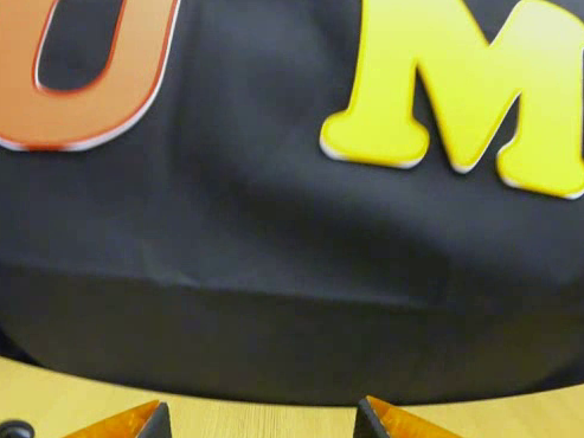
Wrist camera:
Q1. depth of the spot at pixel 256,158
Round it. Answer in a sentence.
A1. I'd say 37 cm.

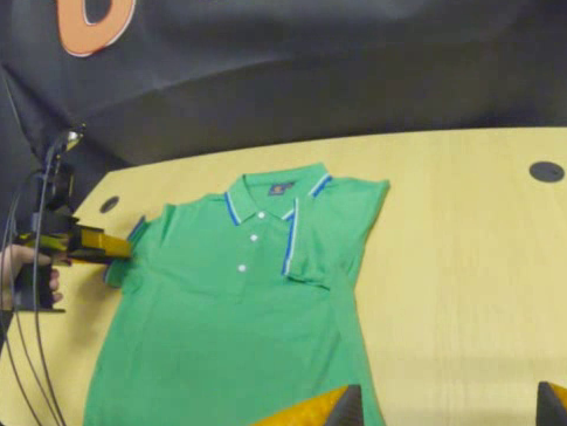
Q2. depth of the spot at pixel 351,190
Round it. Answer in a sentence.
A2. I'd say 55 cm.

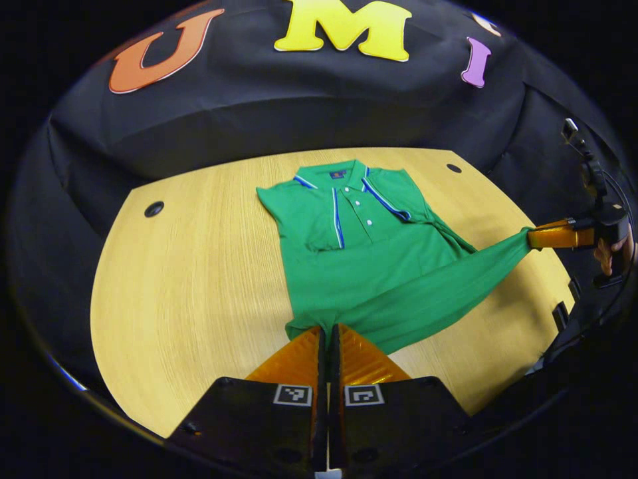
Q3. depth of the spot at pixel 489,203
Round it. Answer in a sentence.
A3. I'd say 43 cm.

